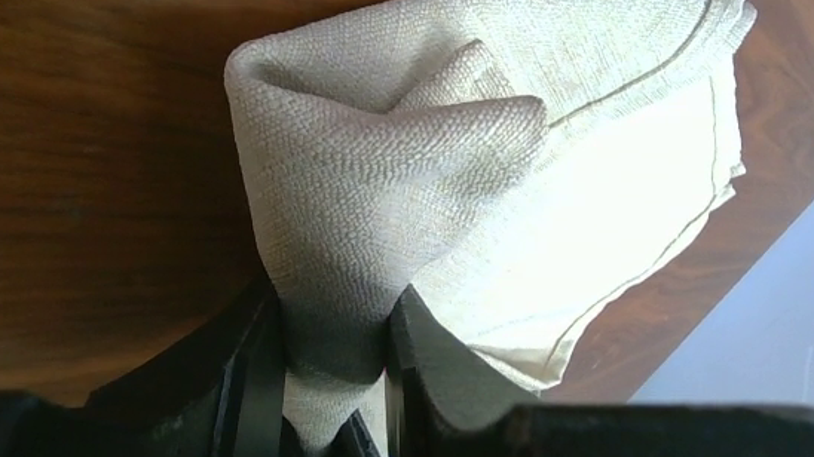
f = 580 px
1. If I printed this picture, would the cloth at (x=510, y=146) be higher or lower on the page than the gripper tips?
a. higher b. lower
a
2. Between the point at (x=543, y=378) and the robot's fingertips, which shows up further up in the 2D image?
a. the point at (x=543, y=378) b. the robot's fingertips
b
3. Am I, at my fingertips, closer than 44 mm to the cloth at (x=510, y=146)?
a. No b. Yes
a
